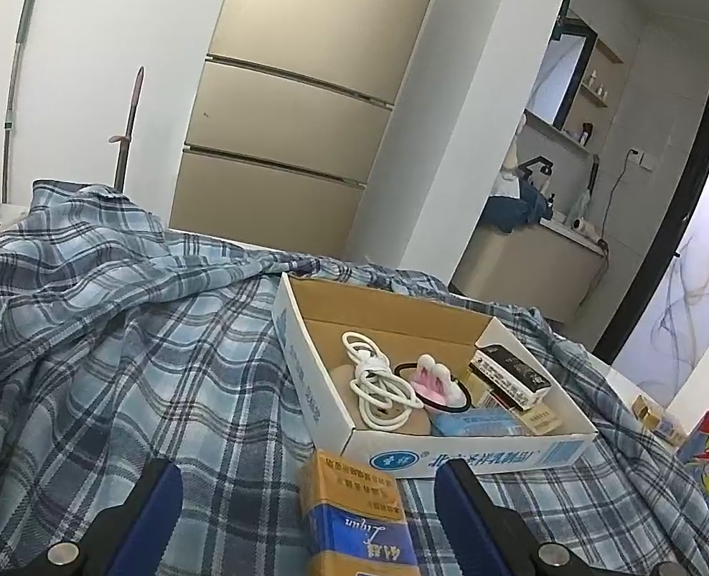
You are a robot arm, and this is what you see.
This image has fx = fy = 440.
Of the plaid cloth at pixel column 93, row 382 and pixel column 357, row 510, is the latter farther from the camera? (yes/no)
no
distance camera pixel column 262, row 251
0.496 m
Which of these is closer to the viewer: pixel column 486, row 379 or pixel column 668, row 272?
pixel column 486, row 379
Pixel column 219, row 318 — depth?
0.334 m
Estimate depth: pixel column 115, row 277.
0.311 m
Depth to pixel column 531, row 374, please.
0.350 m
